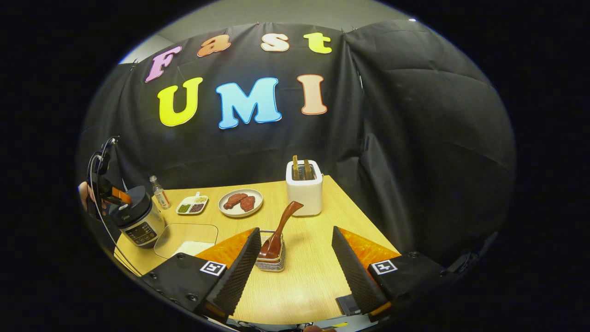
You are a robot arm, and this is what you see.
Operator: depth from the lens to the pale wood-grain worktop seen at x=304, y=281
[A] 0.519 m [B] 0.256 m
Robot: B
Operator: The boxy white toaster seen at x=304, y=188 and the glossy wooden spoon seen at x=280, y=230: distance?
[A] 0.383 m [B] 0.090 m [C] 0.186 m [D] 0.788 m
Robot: C
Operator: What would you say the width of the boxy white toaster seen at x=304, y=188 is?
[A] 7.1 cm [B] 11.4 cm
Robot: B
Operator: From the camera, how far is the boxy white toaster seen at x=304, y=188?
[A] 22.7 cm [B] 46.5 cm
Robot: B
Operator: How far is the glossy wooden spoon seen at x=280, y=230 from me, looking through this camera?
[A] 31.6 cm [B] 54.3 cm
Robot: A
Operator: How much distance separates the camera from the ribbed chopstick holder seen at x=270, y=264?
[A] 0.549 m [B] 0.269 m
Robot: B
